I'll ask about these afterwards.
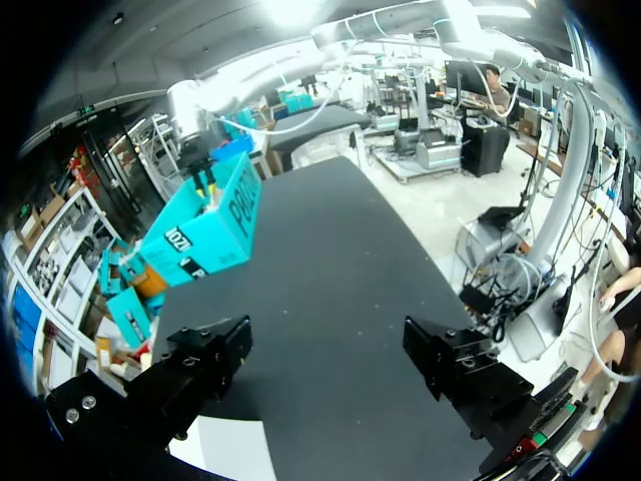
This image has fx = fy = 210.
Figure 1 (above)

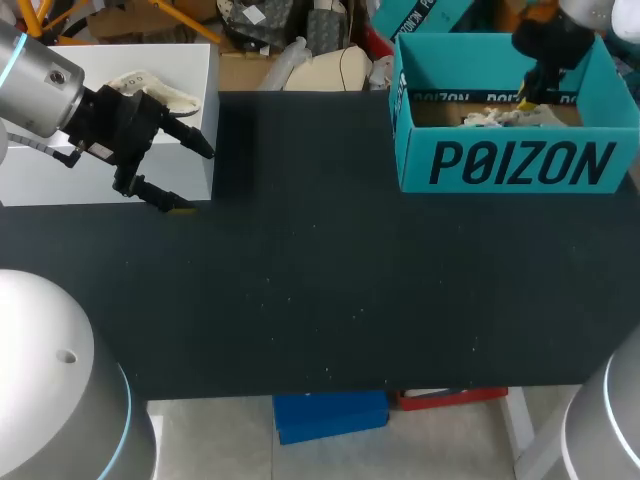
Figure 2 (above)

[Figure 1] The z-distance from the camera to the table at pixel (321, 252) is 45.5 cm.
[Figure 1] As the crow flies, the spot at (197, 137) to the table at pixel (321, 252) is 47.9 cm.
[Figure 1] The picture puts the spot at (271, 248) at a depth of 50.5 cm.
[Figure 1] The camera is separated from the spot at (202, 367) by 5.6 cm.
